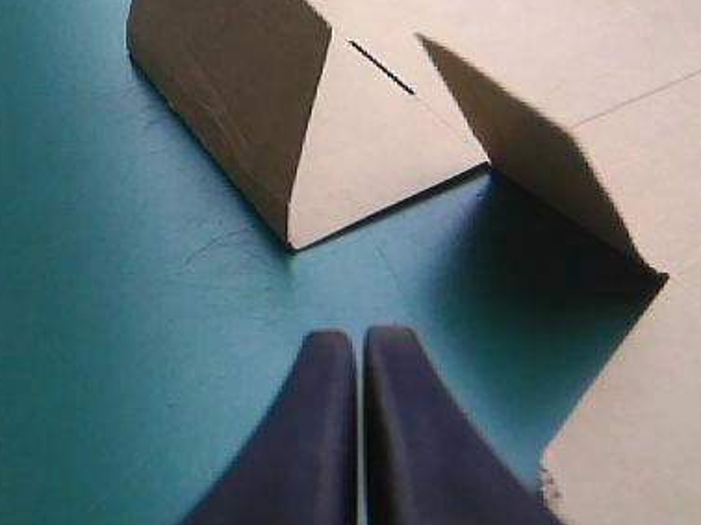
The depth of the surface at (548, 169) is 36 cm.
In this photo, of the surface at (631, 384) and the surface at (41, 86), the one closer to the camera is the surface at (631, 384).
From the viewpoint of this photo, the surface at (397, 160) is 42 cm away.
